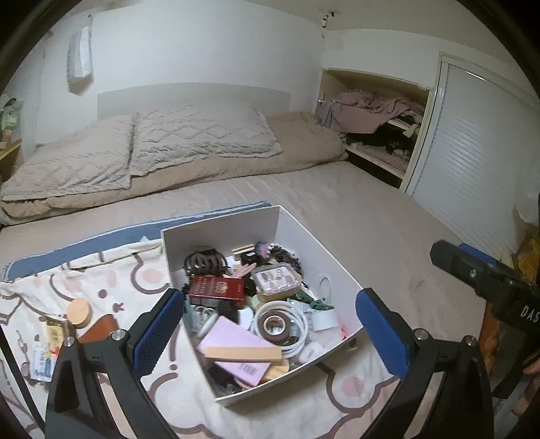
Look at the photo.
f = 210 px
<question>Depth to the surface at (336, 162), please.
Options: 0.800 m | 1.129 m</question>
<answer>1.129 m</answer>
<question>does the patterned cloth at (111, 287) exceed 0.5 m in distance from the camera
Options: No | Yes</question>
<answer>No</answer>
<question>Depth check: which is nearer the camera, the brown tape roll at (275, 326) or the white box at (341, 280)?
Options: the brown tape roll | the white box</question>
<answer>the brown tape roll</answer>
